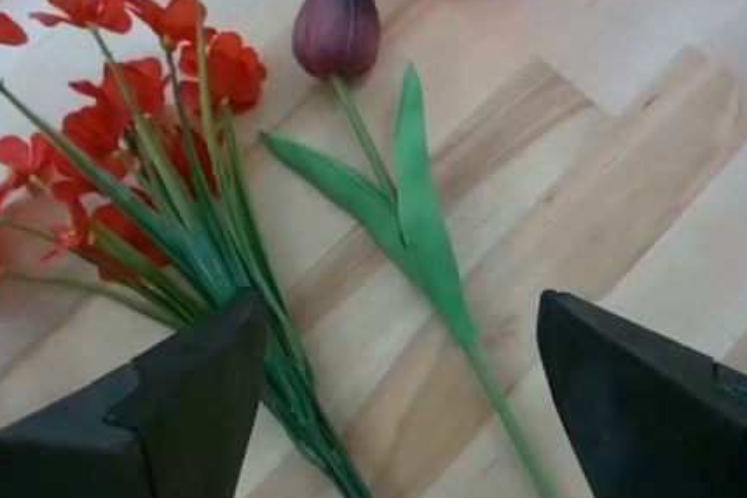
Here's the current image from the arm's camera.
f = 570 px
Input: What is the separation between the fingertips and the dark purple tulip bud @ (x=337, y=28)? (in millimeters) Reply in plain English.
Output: Straight-line range from the fingertips to the dark purple tulip bud @ (x=337, y=28): 143 millimeters.
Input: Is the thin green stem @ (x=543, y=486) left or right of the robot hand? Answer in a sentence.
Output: Relative to the gripper, the thin green stem @ (x=543, y=486) is on the right.
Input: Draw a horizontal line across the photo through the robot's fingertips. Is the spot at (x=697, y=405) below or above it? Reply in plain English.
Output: The spot at (x=697, y=405) appears below the robot's fingertips in the photo.
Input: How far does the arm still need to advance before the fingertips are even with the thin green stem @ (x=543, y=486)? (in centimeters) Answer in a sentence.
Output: The thin green stem @ (x=543, y=486) lies ahead of the gripper tips, along the gripper axis, by 5.7 centimeters.
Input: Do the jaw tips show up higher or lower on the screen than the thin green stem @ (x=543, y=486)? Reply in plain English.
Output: In the photo, the jaw tips appear higher than the thin green stem @ (x=543, y=486).
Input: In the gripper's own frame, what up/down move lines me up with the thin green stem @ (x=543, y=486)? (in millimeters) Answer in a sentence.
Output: In the tool frame, the vertical correction needed to align with the thin green stem @ (x=543, y=486) is 102 millimeters down.
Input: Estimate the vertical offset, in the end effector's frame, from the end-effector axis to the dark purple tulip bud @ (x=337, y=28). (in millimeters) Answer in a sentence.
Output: The up/down move of the end effector in its own frame that lines it up with the dark purple tulip bud @ (x=337, y=28) is 48 millimeters up.
